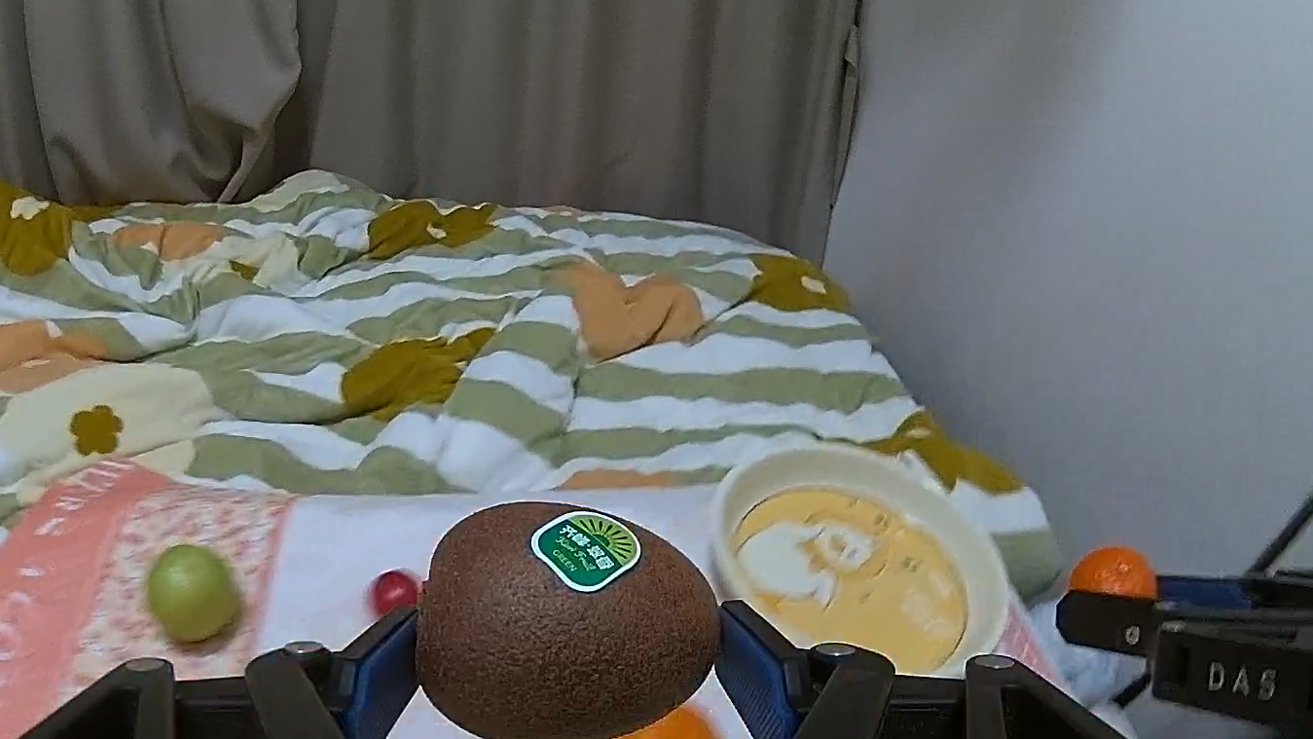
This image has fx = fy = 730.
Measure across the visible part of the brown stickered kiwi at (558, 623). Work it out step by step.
True size ≈ 5.7 cm
Edge pixels: (418, 623), (718, 623)
Apparent size = 718 - 418 = 300 px
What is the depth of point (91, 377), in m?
0.737
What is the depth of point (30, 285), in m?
0.829
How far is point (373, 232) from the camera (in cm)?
114.9
